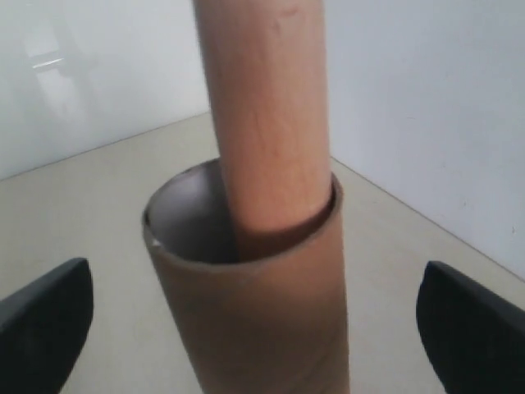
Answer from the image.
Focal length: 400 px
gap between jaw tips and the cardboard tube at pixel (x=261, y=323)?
Around 0.034 m, I'd say.
